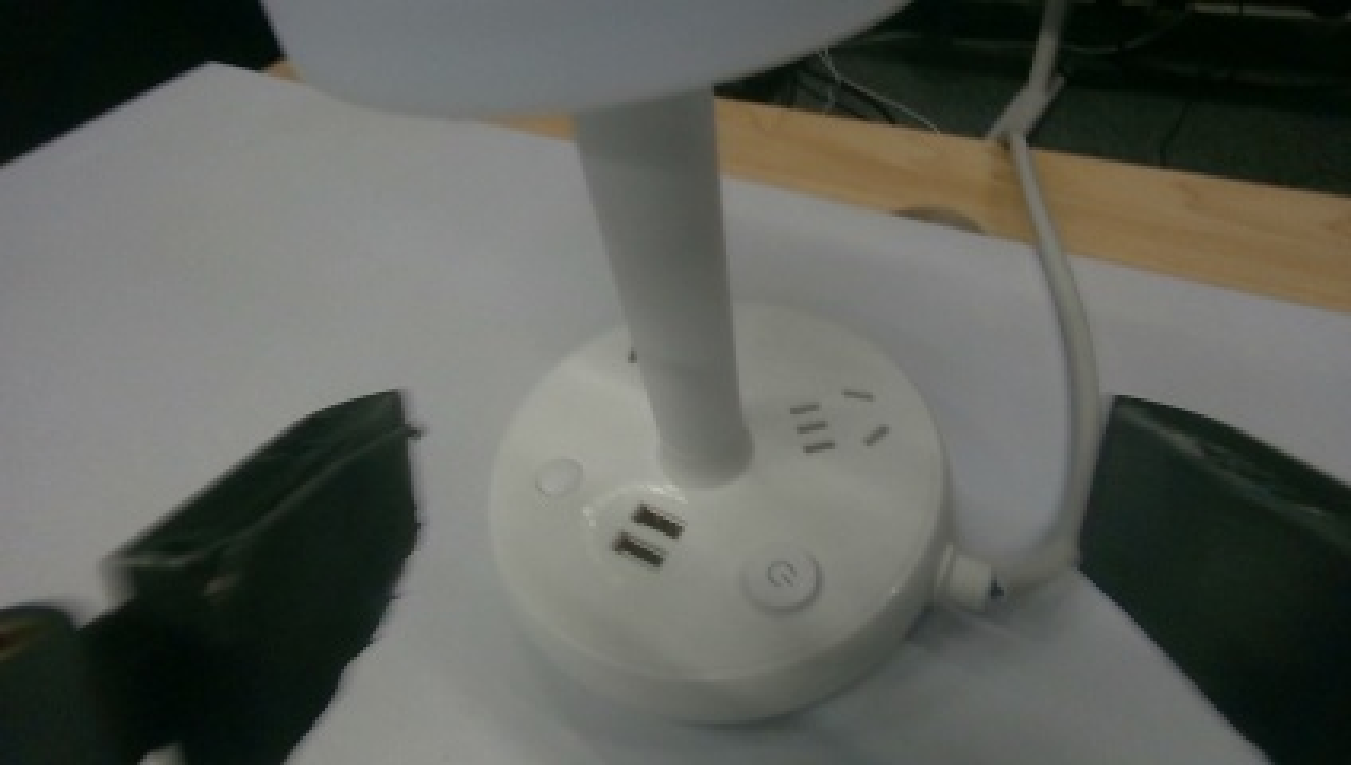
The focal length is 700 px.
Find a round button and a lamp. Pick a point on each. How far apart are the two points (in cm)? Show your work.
Round button: pixel (782, 572), depth ~ 15.2 cm
Lamp: pixel (724, 549), depth ~ 15.8 cm
Offset in the image plane ~ 1.3 cm
Depth offset = 15.8 - 15.2 = 0.6 cm
Straight-line distance = sqrt(offset in the image plane**2 + depth offset**2) = sqrt(1.3**2 + 0.6**2) = 1.4 cm
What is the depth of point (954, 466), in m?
0.199
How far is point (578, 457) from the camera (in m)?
0.183
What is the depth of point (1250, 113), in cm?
135.6
